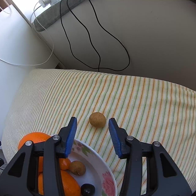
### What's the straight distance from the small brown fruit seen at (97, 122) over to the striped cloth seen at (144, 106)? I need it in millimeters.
83 millimeters

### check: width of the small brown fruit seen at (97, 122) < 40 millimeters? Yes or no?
yes

